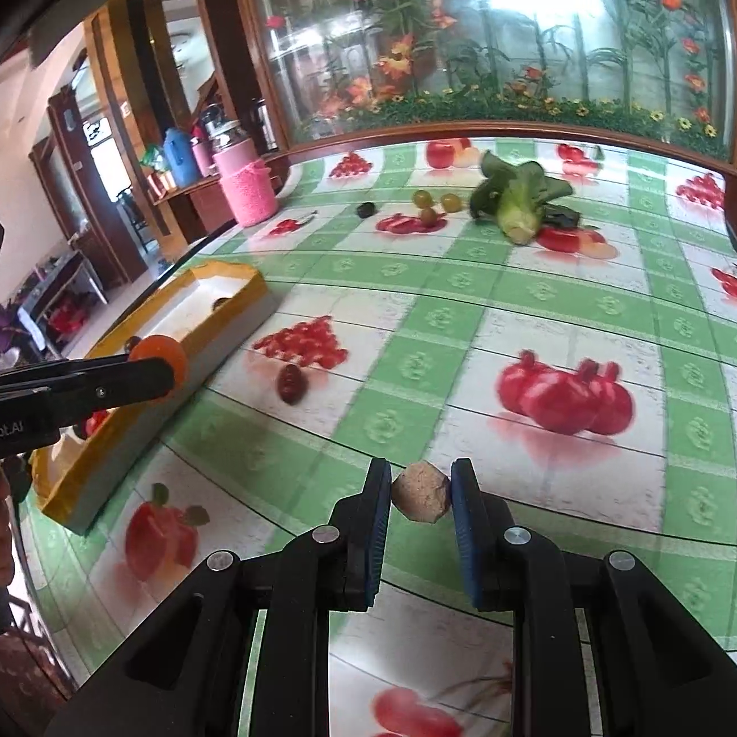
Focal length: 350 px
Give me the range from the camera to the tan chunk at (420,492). 114 mm
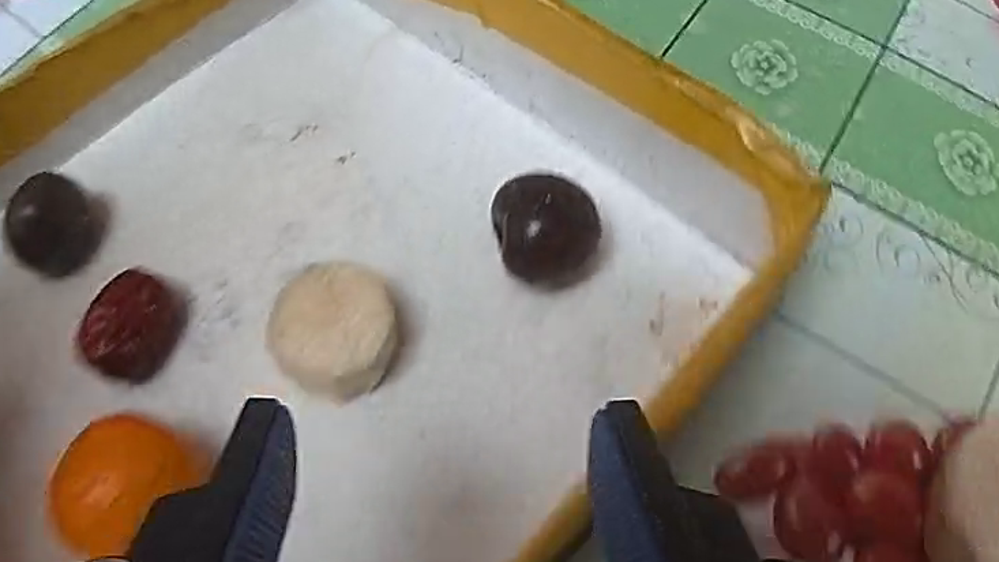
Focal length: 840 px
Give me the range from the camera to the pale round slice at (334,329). 183 mm
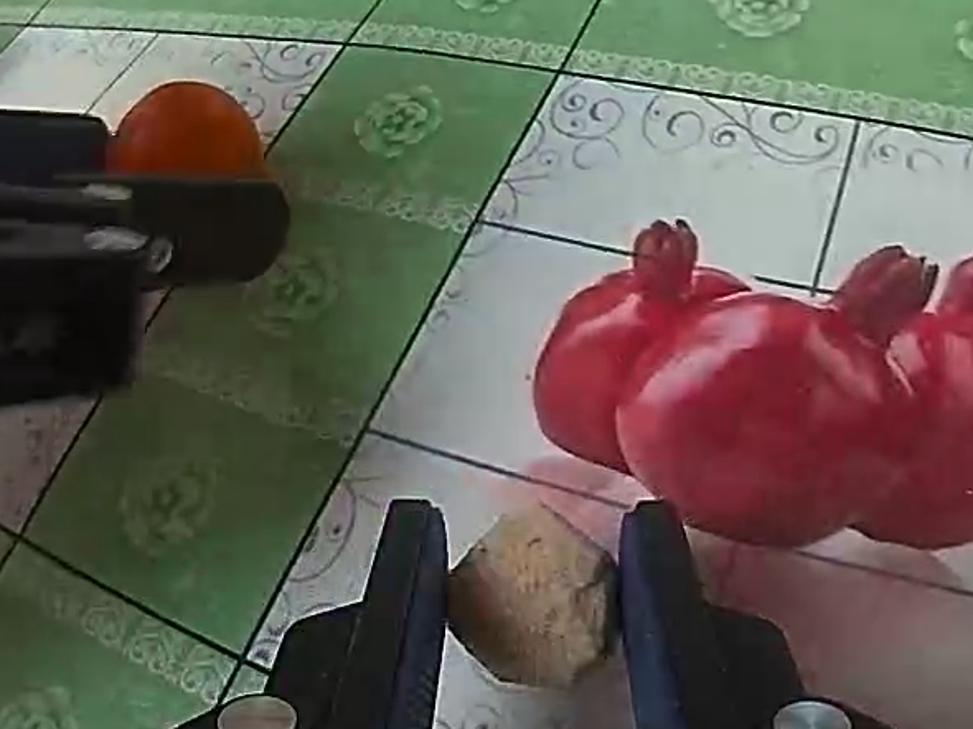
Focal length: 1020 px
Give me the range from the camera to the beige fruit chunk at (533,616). 115 mm
